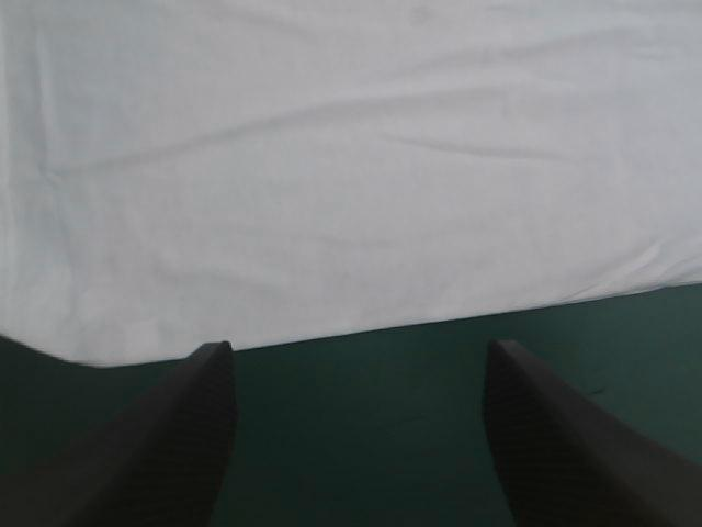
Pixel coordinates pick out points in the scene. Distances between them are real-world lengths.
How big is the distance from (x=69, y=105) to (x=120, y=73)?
4.1cm

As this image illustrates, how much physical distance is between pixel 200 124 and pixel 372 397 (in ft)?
0.597

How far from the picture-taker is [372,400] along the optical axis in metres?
0.280

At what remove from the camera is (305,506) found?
0.283 meters

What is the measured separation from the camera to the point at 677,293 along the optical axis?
0.251 meters

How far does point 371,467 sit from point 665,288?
0.544 feet

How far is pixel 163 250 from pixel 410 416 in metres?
0.165

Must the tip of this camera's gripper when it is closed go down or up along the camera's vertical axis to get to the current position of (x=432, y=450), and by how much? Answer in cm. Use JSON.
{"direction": "down", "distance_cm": 7.4}

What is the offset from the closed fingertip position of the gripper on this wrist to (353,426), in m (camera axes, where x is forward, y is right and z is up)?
(0.158, 0.001, -0.065)

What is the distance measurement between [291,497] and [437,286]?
13.5 cm

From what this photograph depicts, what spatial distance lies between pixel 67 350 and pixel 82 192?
9.5 cm

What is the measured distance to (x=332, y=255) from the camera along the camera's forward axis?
29.0 centimetres

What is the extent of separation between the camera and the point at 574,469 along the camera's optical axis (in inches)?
3.06

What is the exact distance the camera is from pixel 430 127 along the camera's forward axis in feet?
0.927

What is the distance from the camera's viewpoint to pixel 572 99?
0.270m

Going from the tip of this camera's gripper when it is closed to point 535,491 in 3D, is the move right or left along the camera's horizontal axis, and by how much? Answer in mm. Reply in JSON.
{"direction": "right", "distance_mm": 30}

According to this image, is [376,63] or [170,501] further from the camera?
[376,63]

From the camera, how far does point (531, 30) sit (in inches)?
10.83

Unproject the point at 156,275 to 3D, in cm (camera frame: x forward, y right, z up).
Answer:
(31.3, -11.1, -2.1)

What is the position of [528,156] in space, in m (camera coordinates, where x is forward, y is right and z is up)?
(0.270, 0.088, 0.040)

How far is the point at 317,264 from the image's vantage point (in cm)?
29.2

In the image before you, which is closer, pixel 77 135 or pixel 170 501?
pixel 170 501

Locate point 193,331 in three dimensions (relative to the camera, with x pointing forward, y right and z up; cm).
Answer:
(30.4, -8.7, -5.2)

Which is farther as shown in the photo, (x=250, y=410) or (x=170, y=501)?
(x=250, y=410)

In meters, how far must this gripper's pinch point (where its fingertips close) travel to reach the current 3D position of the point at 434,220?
0.166
